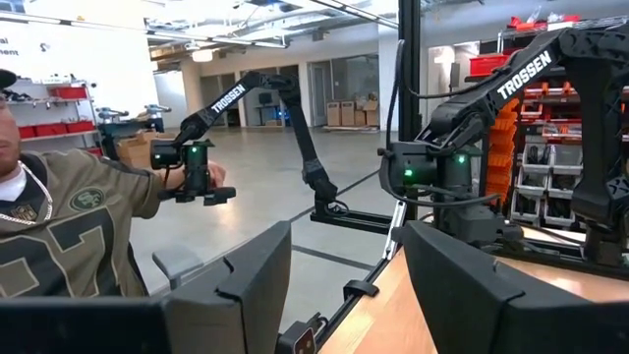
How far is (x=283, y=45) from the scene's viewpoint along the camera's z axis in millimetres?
5859

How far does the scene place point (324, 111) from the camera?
6204 mm

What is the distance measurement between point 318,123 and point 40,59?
169.99 inches

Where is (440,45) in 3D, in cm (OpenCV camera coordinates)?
(200.5, -212.6, 506.9)

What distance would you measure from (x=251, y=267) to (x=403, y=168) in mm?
399

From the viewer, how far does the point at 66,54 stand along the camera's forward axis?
4.477 m

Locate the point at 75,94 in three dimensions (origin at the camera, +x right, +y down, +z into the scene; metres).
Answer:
(-3.503, -1.224, 4.604)

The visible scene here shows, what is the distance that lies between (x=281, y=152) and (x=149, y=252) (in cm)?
328.4

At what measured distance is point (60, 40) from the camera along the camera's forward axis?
14.480 ft

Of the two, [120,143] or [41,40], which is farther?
[120,143]

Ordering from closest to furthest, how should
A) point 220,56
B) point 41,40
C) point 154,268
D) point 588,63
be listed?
point 588,63
point 154,268
point 41,40
point 220,56

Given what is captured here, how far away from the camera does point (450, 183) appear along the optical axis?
1.465 ft

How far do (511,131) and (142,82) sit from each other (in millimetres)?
5358

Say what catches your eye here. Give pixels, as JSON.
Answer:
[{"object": "person", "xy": [59, 216]}]

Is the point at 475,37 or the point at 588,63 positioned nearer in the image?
the point at 588,63

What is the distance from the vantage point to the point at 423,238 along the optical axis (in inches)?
3.54

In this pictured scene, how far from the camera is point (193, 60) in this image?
5.894 meters

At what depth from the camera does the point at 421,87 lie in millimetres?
5326
